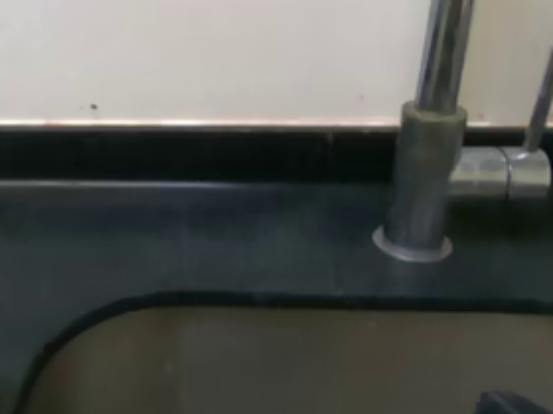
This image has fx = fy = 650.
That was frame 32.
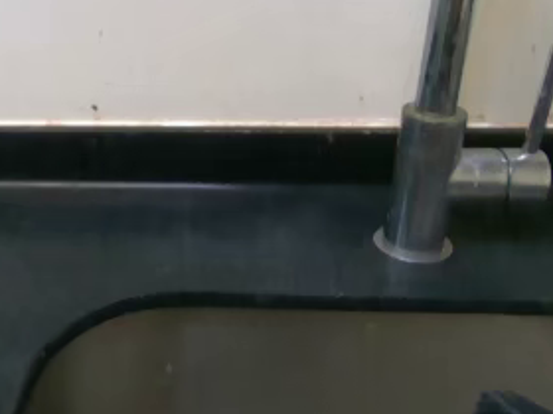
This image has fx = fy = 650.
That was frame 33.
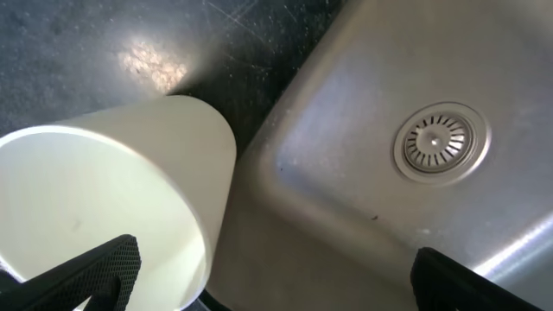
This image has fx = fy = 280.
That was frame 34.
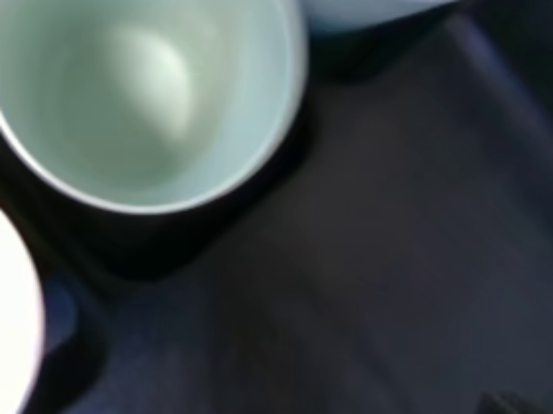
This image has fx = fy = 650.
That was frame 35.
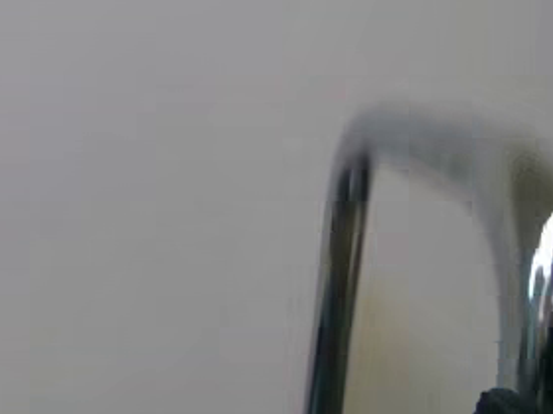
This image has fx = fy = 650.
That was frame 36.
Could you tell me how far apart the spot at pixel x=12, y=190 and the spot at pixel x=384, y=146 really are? 26.2 cm
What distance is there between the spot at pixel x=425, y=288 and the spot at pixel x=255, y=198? Roughly 14.9 cm.
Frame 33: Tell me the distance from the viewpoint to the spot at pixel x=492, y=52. Roughly 50.1 cm.
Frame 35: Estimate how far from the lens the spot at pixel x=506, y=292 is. 27.9 cm from the camera.
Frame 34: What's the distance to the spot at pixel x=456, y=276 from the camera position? Looks like 7.5 cm.
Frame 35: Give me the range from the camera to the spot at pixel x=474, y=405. About 27.7 cm from the camera.
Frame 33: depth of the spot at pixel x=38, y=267 It's roughly 39.5 cm from the lens.
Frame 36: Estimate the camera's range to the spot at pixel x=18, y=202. Around 42.6 cm.
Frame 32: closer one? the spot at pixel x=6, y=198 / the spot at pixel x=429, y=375 It's the spot at pixel x=429, y=375.
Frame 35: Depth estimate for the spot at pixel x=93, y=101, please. About 23.0 cm from the camera.
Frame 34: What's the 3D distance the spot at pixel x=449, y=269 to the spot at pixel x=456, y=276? Somewhere around 0.4 cm.
